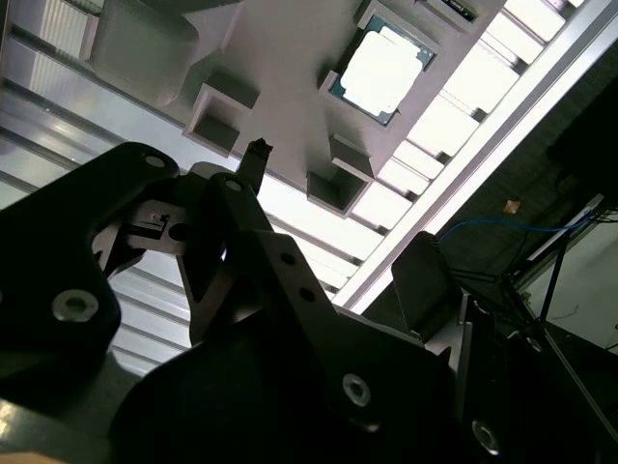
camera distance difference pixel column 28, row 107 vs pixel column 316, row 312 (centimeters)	19.8
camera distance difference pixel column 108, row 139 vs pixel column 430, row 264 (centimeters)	15.6
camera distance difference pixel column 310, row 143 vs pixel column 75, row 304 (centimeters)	22.4
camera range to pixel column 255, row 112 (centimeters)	27.5
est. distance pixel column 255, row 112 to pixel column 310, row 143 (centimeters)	4.6
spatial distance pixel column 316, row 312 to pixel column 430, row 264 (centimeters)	7.0
